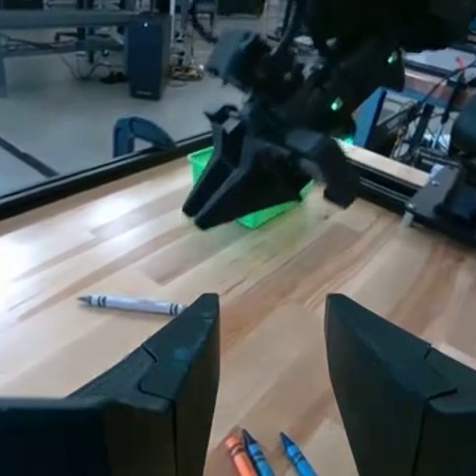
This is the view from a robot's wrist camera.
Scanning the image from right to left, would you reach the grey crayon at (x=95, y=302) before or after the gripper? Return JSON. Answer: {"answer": "after"}
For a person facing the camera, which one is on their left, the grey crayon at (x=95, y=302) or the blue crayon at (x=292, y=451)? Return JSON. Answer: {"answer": "the blue crayon"}
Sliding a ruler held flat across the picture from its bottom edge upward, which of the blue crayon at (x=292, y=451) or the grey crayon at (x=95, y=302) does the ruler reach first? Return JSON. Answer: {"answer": "the blue crayon"}
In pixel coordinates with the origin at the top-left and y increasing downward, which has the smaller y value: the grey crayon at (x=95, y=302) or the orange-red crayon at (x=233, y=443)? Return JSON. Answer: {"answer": "the grey crayon"}
